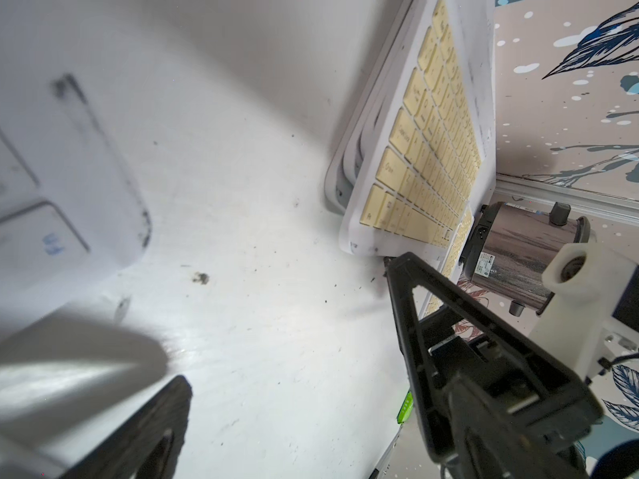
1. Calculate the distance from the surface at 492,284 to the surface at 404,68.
~58.6 centimeters
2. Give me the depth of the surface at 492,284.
~57.1 centimeters
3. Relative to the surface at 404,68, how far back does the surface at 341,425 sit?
~18.0 centimeters
